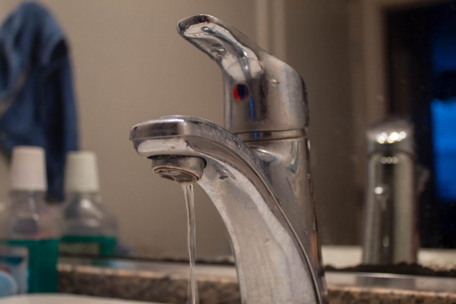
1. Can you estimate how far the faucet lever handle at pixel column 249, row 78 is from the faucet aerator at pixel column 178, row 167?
My estimate is 8.0 cm.
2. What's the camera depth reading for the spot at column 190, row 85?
It's about 56.2 cm away.
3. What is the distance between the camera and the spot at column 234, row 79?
It's about 40.1 cm away.
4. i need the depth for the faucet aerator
I'd estimate 34.1 cm.
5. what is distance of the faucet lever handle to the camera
It's roughly 39.7 cm from the lens.
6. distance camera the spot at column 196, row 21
Roughly 37.3 cm from the viewpoint.
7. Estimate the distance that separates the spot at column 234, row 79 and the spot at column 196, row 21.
Just about 4.3 cm.
